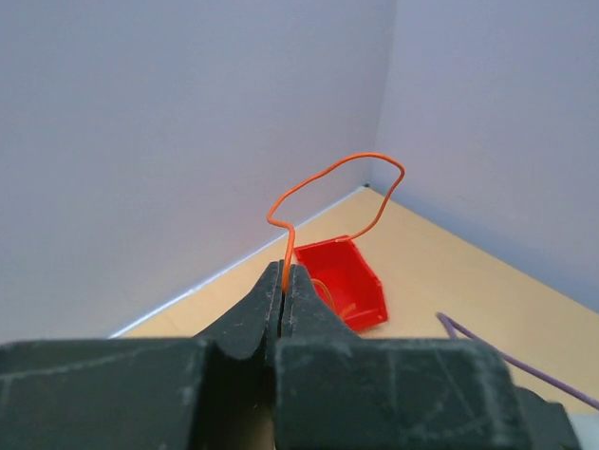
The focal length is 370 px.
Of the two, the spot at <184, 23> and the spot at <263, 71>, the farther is the spot at <263, 71>.
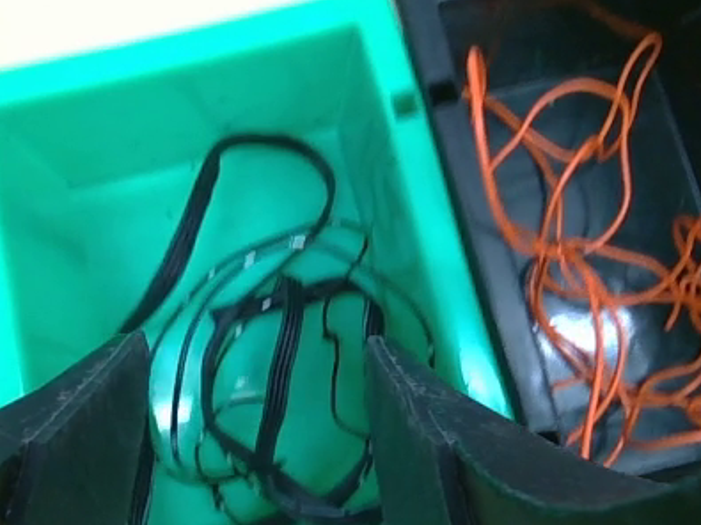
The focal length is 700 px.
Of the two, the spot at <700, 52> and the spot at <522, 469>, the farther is the spot at <700, 52>.
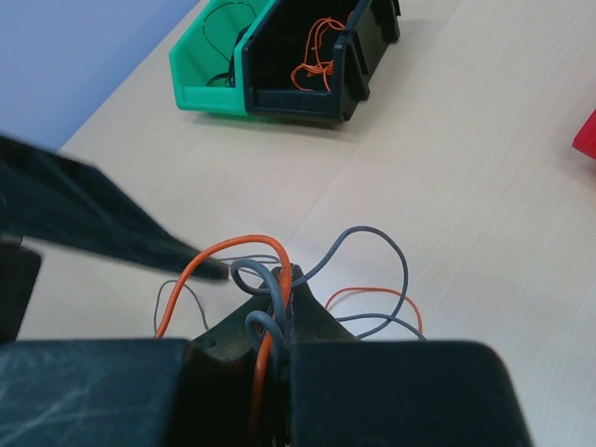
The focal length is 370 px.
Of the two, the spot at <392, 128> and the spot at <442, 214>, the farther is the spot at <392, 128>.
